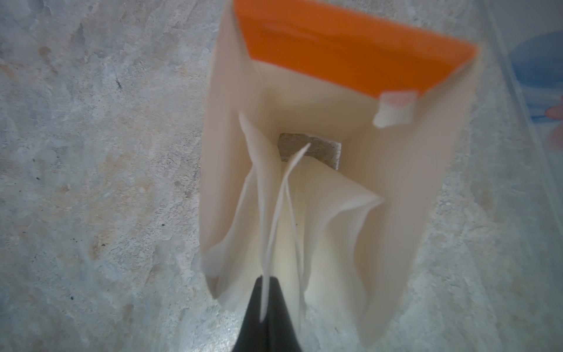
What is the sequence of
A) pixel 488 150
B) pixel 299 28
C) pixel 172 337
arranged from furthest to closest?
pixel 172 337, pixel 488 150, pixel 299 28

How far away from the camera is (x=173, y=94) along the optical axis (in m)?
0.180

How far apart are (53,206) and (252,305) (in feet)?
0.760

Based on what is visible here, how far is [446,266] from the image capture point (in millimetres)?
164

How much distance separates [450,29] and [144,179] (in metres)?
0.289

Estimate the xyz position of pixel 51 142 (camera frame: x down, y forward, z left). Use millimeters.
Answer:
(-31, 189, 207)

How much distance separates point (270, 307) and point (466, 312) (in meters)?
0.197

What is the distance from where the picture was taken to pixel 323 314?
0.171 metres

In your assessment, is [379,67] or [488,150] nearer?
[379,67]

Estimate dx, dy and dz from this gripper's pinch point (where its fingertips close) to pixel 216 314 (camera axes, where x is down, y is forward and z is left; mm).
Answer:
(67, 84, 44)

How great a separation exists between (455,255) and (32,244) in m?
0.385

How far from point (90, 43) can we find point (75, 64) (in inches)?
0.96

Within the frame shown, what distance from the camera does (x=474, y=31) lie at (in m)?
0.161

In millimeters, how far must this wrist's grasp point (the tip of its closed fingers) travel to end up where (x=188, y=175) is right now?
121

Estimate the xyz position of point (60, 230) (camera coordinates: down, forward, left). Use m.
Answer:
(0.049, 0.189, 0.197)

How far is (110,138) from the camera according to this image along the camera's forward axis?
7.28 inches

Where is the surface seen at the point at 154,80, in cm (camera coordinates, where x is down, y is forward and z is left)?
(-8.2, 18.2, 10.3)

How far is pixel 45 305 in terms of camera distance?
0.190 meters

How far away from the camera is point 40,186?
0.624 ft

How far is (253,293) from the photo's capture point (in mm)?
81

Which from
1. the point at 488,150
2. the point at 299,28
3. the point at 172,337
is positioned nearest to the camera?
the point at 299,28

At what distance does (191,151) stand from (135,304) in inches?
5.64

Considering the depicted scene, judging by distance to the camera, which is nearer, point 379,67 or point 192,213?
point 379,67

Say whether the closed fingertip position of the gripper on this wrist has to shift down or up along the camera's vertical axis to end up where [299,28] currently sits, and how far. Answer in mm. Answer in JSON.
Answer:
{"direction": "up", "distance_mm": 82}

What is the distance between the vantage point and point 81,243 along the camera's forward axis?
0.615 ft

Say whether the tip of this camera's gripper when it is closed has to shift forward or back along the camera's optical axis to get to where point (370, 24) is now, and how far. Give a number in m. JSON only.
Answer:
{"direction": "back", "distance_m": 0.054}

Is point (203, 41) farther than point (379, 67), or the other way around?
point (203, 41)
